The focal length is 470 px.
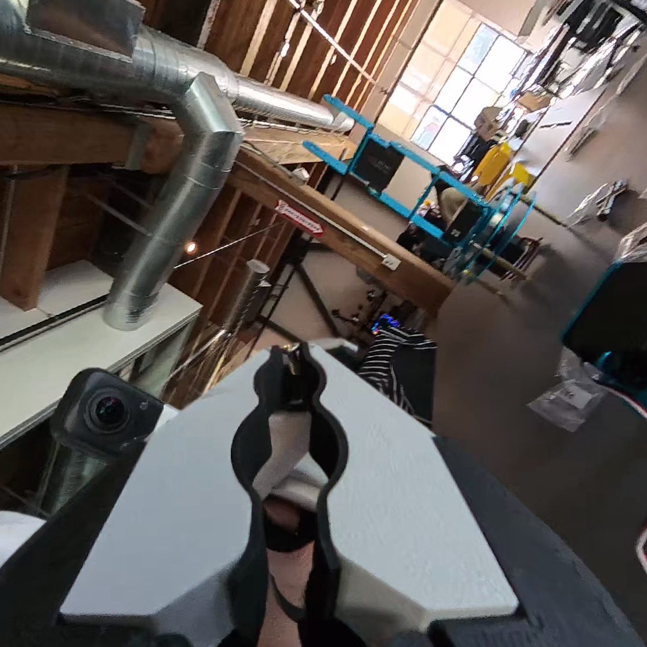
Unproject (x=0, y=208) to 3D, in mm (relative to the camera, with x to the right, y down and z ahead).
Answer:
(-2095, -705, 3025)

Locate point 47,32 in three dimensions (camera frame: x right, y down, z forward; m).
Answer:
(-1.075, -1.091, 1.922)

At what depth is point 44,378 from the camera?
2908 millimetres

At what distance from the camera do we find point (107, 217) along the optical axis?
13.248ft

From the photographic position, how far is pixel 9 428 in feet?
8.183

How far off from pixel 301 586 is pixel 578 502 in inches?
6.02

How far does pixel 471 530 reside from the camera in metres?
0.073

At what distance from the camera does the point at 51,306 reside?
11.249ft

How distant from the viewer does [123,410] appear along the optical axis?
0.808ft

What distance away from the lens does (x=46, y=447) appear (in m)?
3.647

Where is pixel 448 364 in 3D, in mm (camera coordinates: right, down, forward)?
(156, 60, 606)

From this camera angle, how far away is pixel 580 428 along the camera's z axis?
0.891 ft

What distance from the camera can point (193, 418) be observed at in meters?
0.098
